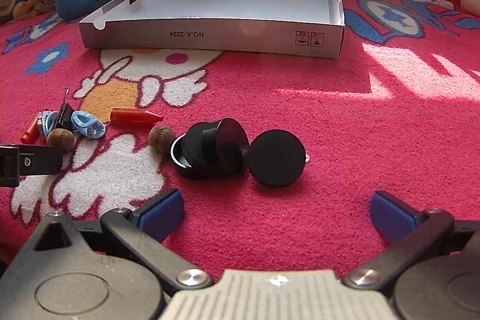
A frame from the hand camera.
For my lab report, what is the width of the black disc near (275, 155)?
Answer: 32mm
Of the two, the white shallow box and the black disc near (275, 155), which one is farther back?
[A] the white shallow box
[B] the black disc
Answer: [A] the white shallow box
